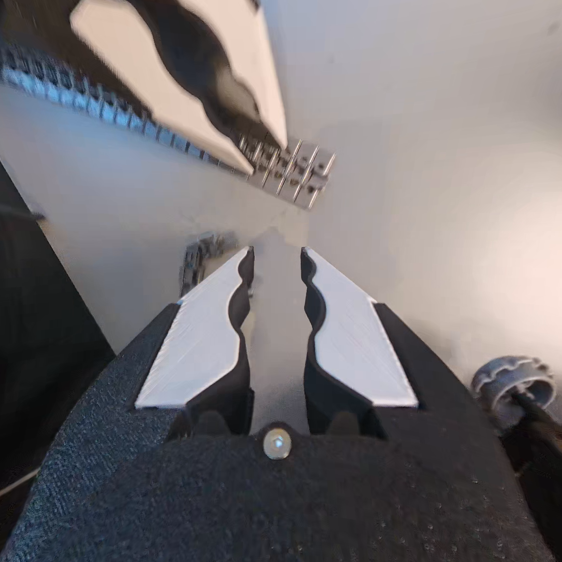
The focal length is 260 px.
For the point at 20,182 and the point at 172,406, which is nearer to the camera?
the point at 172,406

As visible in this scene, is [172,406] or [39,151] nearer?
[172,406]

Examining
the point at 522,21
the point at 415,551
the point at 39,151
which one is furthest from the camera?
the point at 39,151

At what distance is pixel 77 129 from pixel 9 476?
11.56 inches

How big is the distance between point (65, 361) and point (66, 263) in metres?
0.08

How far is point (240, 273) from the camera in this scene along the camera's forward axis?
0.11 metres

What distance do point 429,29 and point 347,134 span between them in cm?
7.2

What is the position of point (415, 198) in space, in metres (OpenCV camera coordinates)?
(0.086, -0.053, 0.164)

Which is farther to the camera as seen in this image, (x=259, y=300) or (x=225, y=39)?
(x=259, y=300)

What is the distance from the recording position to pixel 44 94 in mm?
194

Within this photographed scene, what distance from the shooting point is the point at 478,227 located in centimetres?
16.1

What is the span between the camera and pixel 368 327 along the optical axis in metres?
0.08

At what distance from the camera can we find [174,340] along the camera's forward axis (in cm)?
7.9

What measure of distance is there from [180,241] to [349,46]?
16.9cm

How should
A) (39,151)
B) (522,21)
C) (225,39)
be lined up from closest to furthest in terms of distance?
(225,39) < (522,21) < (39,151)

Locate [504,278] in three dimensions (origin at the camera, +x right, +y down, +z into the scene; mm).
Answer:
(140, -1, 163)

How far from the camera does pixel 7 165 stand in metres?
0.21

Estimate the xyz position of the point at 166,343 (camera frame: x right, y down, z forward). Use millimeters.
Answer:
(-34, 19, 78)

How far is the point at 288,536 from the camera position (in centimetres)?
4.1

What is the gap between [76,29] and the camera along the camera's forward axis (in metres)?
0.11

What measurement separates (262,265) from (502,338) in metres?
0.16

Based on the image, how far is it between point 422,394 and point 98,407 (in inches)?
3.09

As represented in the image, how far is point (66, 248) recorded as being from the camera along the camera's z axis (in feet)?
0.69
